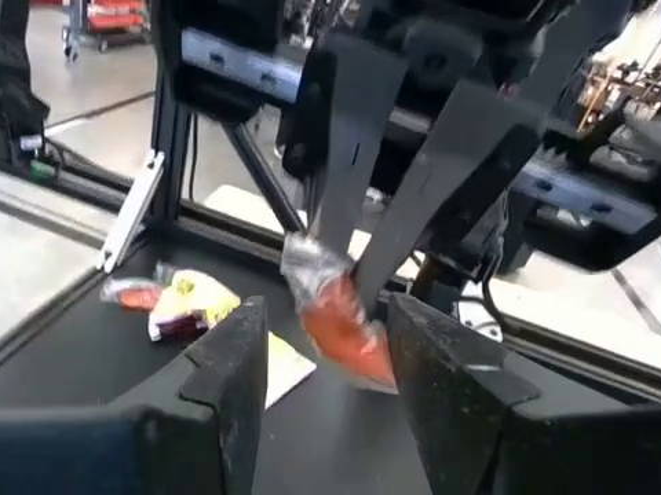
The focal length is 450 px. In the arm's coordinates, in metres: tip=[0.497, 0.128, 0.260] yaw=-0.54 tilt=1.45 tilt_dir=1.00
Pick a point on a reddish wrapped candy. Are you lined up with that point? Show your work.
Reddish wrapped candy: pixel (335, 330)
Spot straight below the gripper: (325, 321)
Error right in the image ≈ 0.003 m
Error up in the image ≈ 0.001 m
Image right, in the arm's axes = (cos(yaw), sin(yaw)) = (cos(-0.54), sin(-0.54)) = (0.858, -0.514)
Image up, in the arm's axes = (-sin(yaw), cos(yaw)) = (0.514, 0.858)
Move = error right × image right + error up × image up = 0.003 × (0.858, -0.514) + 0.001 × (0.514, 0.858) = (0.003, -0.001) m
Target = tip + move = (0.497, 0.128) + (0.003, -0.001) = (0.500, 0.127) m
Distance to move = √(0.003² + (-0.001)²) = 0.003 m
Lined up (within 0.02 m)? 0.003 < 0.02, so yes
